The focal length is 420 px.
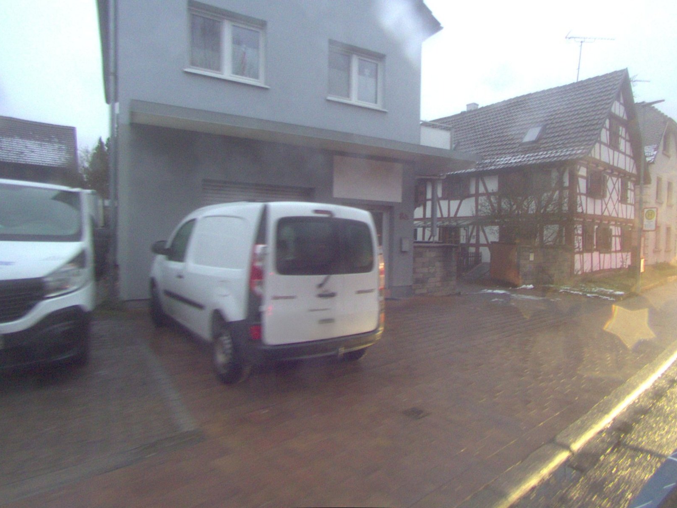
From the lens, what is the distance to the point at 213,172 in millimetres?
8052

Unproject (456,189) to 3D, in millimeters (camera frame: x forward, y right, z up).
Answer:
(20498, 5775, 3027)

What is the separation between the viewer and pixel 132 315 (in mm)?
6934

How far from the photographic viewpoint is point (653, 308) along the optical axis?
34.4 feet

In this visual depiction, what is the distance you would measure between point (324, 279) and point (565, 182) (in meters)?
13.9

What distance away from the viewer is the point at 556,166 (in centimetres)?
1658

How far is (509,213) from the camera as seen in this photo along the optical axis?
15599 mm

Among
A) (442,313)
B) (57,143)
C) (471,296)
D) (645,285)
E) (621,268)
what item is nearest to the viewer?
(442,313)

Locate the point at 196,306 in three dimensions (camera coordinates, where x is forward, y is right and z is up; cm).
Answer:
(482, -162, -58)

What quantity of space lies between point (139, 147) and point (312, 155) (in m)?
3.36

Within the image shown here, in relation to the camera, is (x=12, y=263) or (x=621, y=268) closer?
(x=12, y=263)

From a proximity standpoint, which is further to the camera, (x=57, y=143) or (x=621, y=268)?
(x=57, y=143)

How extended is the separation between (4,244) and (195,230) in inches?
70.4

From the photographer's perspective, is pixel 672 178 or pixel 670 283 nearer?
pixel 670 283

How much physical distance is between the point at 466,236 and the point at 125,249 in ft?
52.7

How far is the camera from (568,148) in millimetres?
16266

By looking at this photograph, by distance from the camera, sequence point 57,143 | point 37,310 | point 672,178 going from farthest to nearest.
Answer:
point 57,143
point 672,178
point 37,310

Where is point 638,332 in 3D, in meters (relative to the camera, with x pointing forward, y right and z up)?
(7.51, 5.40, -1.36)

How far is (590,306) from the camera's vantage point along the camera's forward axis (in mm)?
10501

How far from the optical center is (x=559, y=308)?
9.85 m

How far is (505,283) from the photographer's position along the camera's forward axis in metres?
16.2

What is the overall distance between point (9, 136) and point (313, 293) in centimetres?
4840

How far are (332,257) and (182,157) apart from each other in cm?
487
